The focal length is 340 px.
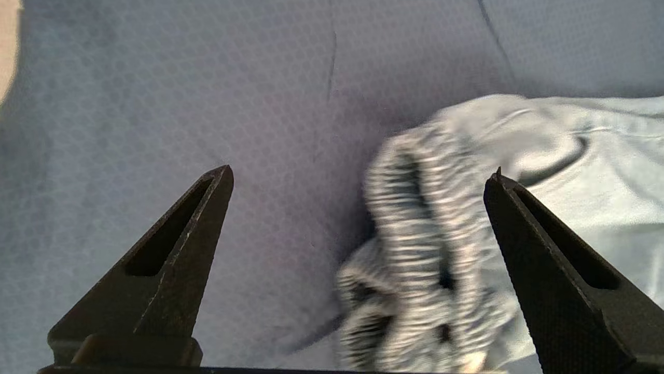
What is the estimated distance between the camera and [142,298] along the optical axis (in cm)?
7.0

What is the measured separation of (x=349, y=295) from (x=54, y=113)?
220 mm

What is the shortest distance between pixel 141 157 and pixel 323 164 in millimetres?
116

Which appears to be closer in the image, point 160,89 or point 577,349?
point 577,349

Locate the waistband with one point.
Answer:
[415,250]

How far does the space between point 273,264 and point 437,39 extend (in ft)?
0.712

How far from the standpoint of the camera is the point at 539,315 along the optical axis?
0.087 meters

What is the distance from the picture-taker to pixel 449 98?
0.904 feet

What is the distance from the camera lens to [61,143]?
0.193m

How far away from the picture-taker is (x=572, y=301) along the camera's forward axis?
0.245ft

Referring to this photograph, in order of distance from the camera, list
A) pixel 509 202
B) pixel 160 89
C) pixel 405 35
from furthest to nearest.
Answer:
pixel 405 35
pixel 160 89
pixel 509 202

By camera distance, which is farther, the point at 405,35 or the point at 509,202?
the point at 405,35

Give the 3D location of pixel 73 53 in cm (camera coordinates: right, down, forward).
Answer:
(-14.8, -7.9, 19.2)

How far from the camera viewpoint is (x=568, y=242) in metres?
0.088

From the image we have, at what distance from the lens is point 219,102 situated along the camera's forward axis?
215mm

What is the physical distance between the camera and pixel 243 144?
0.222 m

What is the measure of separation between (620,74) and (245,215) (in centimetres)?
39.8

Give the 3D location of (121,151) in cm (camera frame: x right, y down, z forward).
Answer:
(-12.5, -2.4, 20.0)
